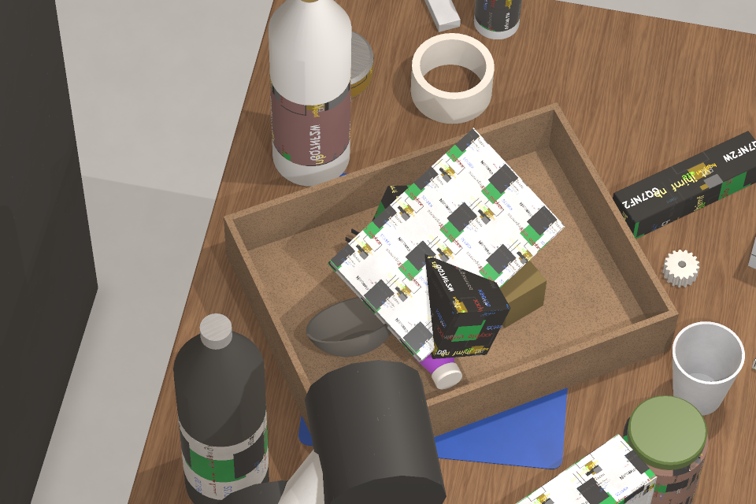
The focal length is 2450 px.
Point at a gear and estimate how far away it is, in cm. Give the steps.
Position in the image: (680, 268)
Opposite edges: (676, 285), (685, 249)
Size in the image = √((685 − 676)² + (285 − 249)²) = 37 px
Actual size ≈ 4.1 cm
Distance = focal length × actual size / size in the image = 2450 × 4.1 / 37 = 271.5 cm
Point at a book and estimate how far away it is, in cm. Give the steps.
Position in the image: (447, 227)
Opposite edges: (373, 313), (519, 177)
Size in the image = √((519 − 373)² + (313 − 177)²) = 200 px
Actual size ≈ 21.1 cm
Distance = focal length × actual size / size in the image = 2450 × 21.1 / 200 = 258.5 cm
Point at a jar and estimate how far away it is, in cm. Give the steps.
Position in the image: (669, 446)
Opposite edges: (632, 449), (706, 449)
Size in the image = 706 − 632 = 74 px
Actual size ≈ 7.4 cm
Distance = focal length × actual size / size in the image = 2450 × 7.4 / 74 = 245.0 cm
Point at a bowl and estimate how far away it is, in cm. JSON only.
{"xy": [347, 329], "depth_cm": 265.4}
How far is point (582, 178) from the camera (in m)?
2.718
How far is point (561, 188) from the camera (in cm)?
276.1
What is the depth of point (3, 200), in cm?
305.5
